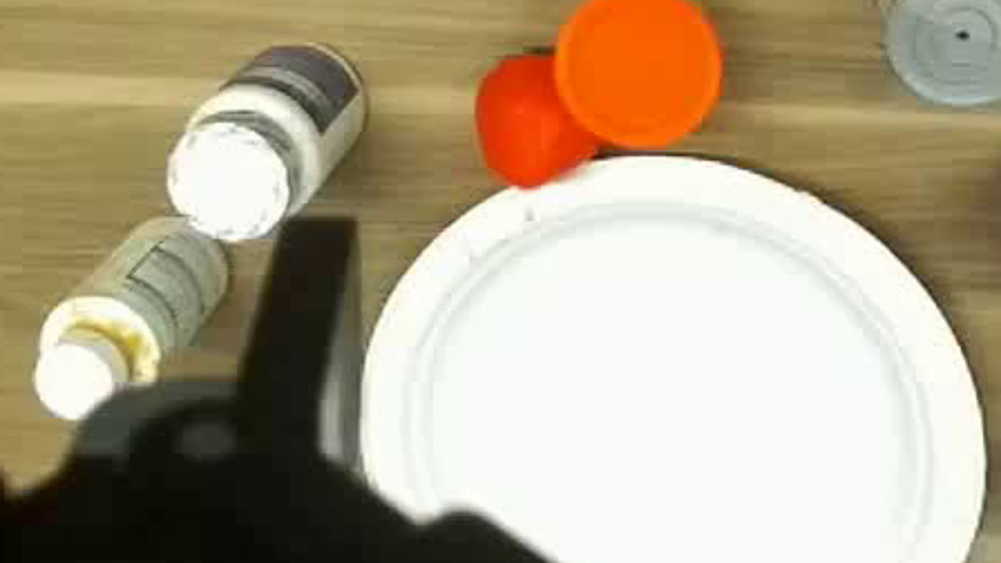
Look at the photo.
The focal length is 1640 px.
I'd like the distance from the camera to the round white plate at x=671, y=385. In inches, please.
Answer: 23.3 in
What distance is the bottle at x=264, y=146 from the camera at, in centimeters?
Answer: 50.4 cm
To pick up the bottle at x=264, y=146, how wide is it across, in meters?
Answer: 0.046 m
